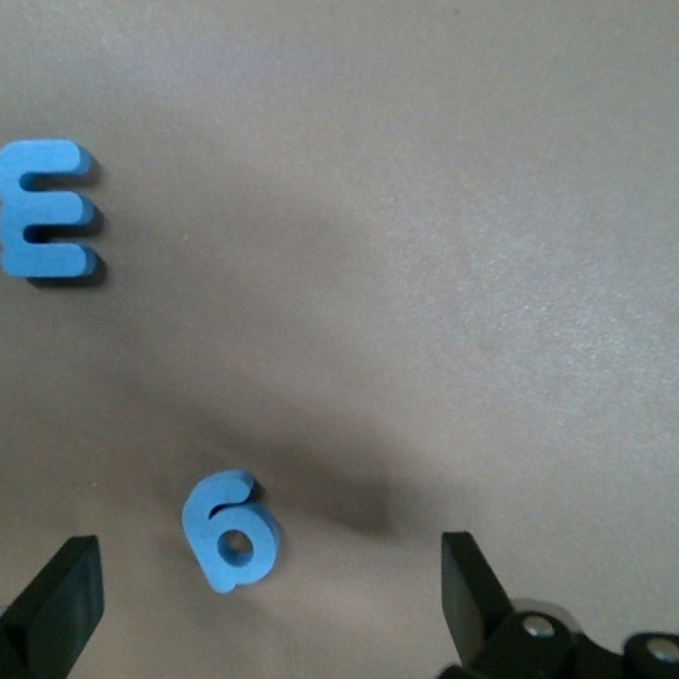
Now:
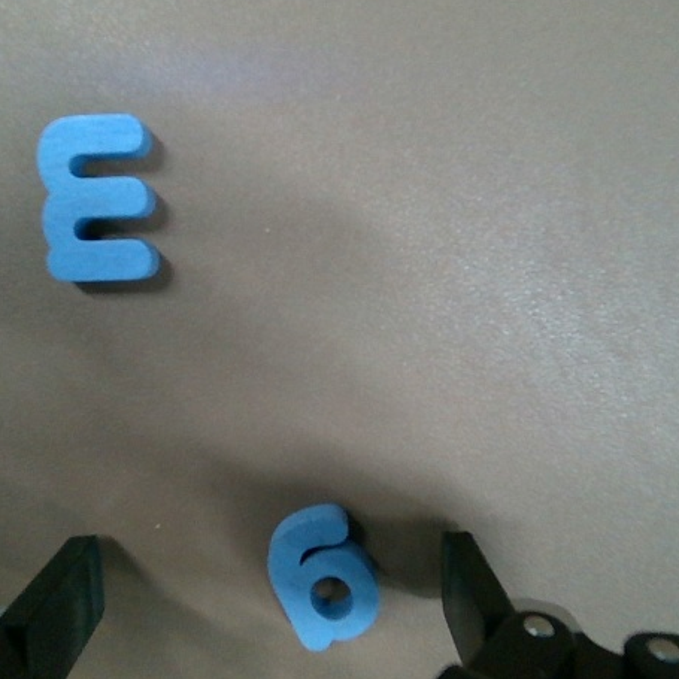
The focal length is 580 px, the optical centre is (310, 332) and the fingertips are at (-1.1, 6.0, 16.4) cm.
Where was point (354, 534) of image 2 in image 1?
[255, 495]
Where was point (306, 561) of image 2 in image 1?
[214, 515]
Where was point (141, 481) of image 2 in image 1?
[79, 445]
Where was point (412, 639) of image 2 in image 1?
[308, 585]
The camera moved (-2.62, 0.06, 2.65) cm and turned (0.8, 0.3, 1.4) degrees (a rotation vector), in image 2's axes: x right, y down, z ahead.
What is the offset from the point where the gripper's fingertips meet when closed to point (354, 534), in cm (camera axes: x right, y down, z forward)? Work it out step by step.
Match in image 1: (255, 495)
Lens distortion: small
Corrected for the turn = (255, 495) rotated by (-0.8, -0.3, -1.4) degrees = (256, 505)
Shift in x = 256 - 354 = -98 px
Pixels from centre = 256 - 310 = -54 px
Depth = (focal length * move right - pixels from centre * move ahead) / shift = (580 * (-2.62) - (-54) * 2.65) / (-98) = (-1519.6 - (-143.1)) / (-98) = -1376.5 / (-98) = 14.0 cm
Right of the camera = (x - centre x) * depth / focal length = (354 - 310) * 14.0 / 580 = 1.1 cm
Down from the camera = (y - centre y) * depth / focal length = (534 - 332) * 14.0 / 580 = 4.9 cm
From the fingertips = (right, down, depth) - fingertips = (1.1, 4.9, 14.0) - (-1.1, 6.0, 16.4) = (2.2, -1.1, -2.4) cm
Between the fingers? maybe
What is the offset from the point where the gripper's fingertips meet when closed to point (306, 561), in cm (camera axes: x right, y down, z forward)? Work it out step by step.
Match in image 1: (214, 515)
Lens distortion: small
Corrected for the turn = (214, 515) rotated by (-0.8, -0.3, -1.4) degrees = (215, 526)
Shift in x = 215 - 306 = -91 px
Pixels from centre = 215 - 310 = -95 px
Depth = (focal length * move right - pixels from centre * move ahead) / shift = (580 * (-2.62) - (-95) * 2.65) / (-91) = (-1519.6 - (-251.75)) / (-91) = -1267.85 / (-91) = 13.9 cm
Right of the camera = (x - centre x) * depth / focal length = (306 - 310) * 13.9 / 580 = -0.1 cm
Down from the camera = (y - centre y) * depth / focal length = (561 - 332) * 13.9 / 580 = 5.5 cm
From the fingertips = (right, down, depth) - fingertips = (-0.1, 5.5, 13.9) - (-1.1, 6.0, 16.4) = (1.0, -0.5, -2.5) cm
Between the fingers? yes
